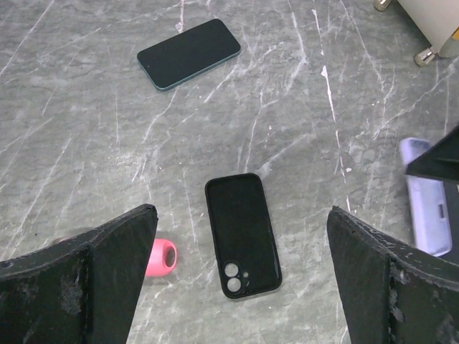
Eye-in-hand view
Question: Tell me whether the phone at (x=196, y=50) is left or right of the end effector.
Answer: left

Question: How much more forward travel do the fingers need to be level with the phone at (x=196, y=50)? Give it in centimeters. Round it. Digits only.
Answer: 36

